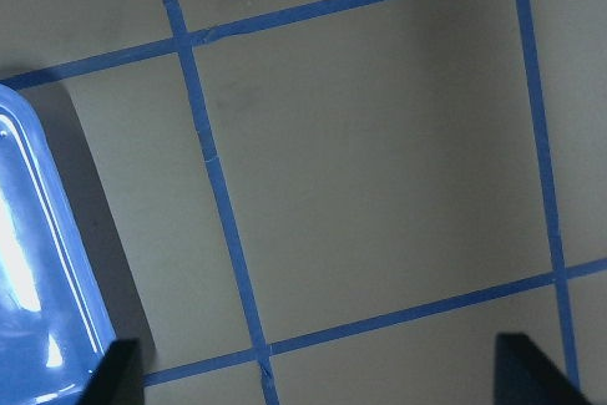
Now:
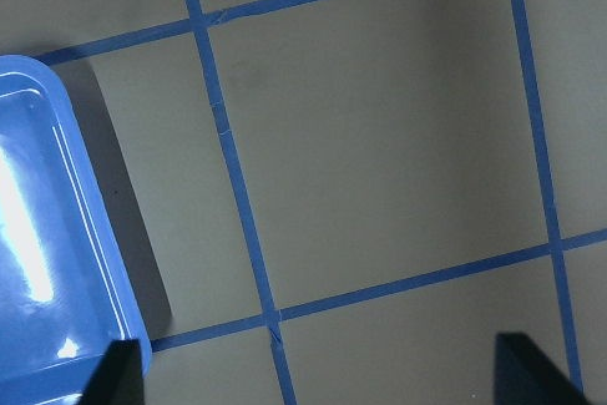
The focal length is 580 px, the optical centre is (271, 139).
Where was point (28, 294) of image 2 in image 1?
[1, 331]
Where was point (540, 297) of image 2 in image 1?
[543, 327]
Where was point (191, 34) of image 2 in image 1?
[175, 54]
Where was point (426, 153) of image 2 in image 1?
[427, 180]
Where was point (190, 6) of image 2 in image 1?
[173, 25]
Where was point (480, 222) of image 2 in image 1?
[482, 251]
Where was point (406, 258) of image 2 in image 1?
[404, 289]
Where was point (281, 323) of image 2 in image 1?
[271, 357]
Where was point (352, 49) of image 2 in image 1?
[348, 70]
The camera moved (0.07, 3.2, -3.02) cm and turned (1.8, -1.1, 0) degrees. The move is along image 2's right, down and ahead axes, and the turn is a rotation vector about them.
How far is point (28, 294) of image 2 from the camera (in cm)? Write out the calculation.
In image 1: (1, 331)
Lens distortion: small
With the camera's turn undone = (1, 331) rotated by (-1.8, 1.1, 0) degrees = (12, 350)
Shift in y = 350 − 294 = 56 px
Pixels from centre = 350 − 139 = 211 px
Depth = (focal length × move down − pixels from centre × move ahead) / shift = (580 × 3.2 − 211 × (-3.02)) / 56 = (1856 − (-637.22)) / 56 = 2493.22 / 56 = 44.5 cm
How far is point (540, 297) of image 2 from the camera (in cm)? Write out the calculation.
In image 1: (543, 327)
Lens distortion: small
With the camera's turn undone = (543, 327) rotated by (-1.8, 1.1, 0) degrees = (560, 349)
Shift in y = 349 − 297 = 52 px
Pixels from centre = 349 − 139 = 210 px
Depth = (focal length × move down − pixels from centre × move ahead) / shift = (580 × 3.2 − 210 × (-3.02)) / 52 = (1856 − (-634.2)) / 52 = 2490.2 / 52 = 47.9 cm
